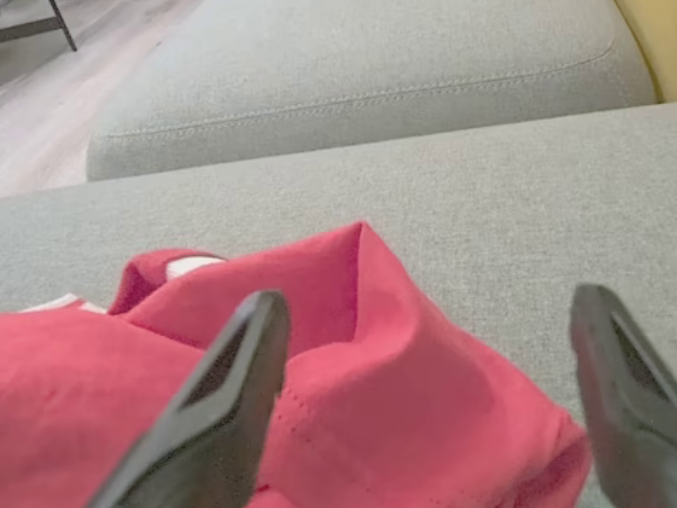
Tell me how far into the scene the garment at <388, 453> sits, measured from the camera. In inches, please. Maybe 6.5 in.
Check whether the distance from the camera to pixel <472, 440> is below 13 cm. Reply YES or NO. NO
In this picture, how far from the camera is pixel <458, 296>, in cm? I'd estimate 29.1 cm.
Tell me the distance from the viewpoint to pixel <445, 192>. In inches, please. Estimated at 14.5 in.
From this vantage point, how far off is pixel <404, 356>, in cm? Somewhere near 16.7 cm.
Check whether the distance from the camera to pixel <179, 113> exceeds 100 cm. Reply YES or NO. NO
